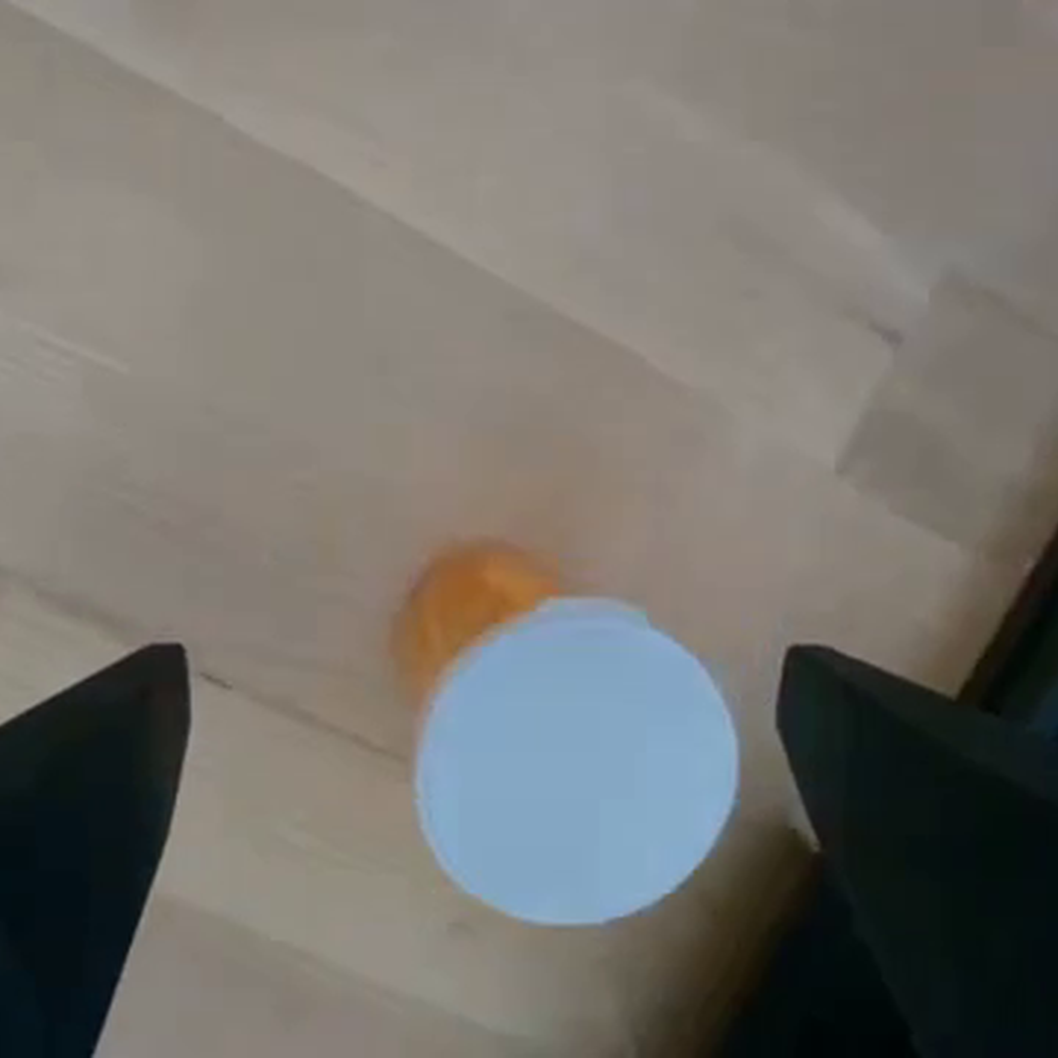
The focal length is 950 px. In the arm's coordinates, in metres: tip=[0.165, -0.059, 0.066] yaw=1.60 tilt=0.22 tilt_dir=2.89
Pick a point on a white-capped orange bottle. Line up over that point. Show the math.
White-capped orange bottle: pixel (568, 747)
Going straight down, the gripper lands at: (479, 637)
Gap right in the image ≈ 0.014 m
Gap up in the image ≈ -0.015 m
Image right, in the arm's axes = (cos(yaw), sin(yaw)) = (cos(1.60), sin(1.60)) = (-0.029, 1.000)
Image up, in the arm's axes = (-sin(yaw), cos(yaw)) = (-1.000, -0.029)
Move = gap right × image right + gap up × image up = 0.014 × (-0.029, 1.000) + (-0.015) × (-1.000, -0.029) = (0.015, 0.014) m
Target = tip + move = (0.165, -0.059) + (0.015, 0.014) = (0.180, -0.045) m
Distance to move = √(0.015² + 0.014²) = 0.021 m
Lined up already (within 0.02 m)? 0.021 ≥ 0.02, so no
